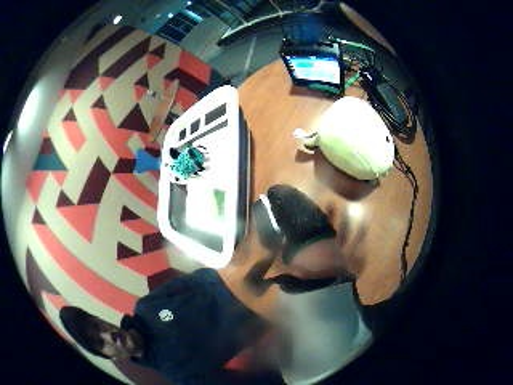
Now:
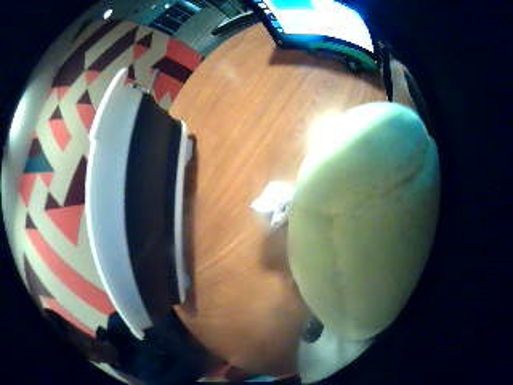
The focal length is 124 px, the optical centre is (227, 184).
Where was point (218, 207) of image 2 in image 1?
[271, 161]
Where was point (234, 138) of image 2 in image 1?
[276, 129]
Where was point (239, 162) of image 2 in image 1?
[280, 139]
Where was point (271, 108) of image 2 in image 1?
[293, 115]
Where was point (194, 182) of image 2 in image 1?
[252, 152]
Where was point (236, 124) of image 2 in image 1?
[276, 122]
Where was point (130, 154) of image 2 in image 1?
[238, 128]
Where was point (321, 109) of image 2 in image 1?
[313, 115]
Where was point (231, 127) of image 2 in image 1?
[274, 124]
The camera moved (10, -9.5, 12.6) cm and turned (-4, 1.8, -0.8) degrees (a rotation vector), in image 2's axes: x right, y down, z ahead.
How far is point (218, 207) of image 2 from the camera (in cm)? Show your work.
Same point in image 1: (271, 161)
Lens distortion: small
Without the rotation = (271, 161) rotated by (4, -1.8, 0.8) degrees = (268, 153)
Parallax in y = 153 - 207 = -54 px
Pixels from centre = 153 - 184 = -31 px
Depth = (focal length × move down - pixels from centre × move ahead) / parallax = (124 × (-9.5) - (-31) × 12.6) / (-54) = (-1178 - (-390.6)) / (-54) = -787.4 / (-54) = 14.6 cm
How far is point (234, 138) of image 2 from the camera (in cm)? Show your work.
Same point in image 1: (276, 129)
Lens distortion: too large to triangulate
Estimated depth ≈ 13.1 cm
